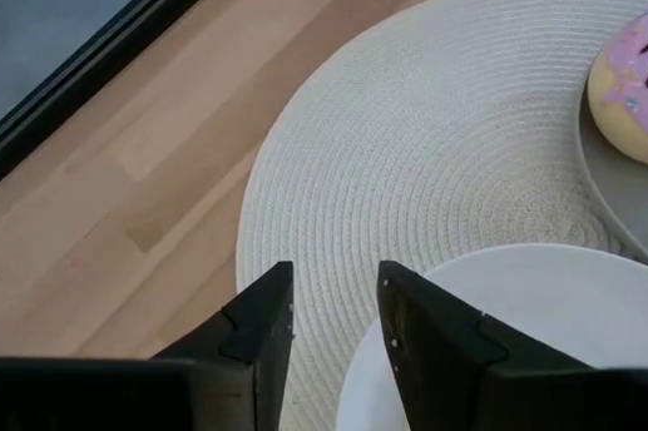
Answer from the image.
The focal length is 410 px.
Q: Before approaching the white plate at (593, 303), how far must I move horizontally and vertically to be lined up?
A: Right: 141 mm, down: 56 mm
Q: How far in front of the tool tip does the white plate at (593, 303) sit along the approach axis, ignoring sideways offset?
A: 75 mm
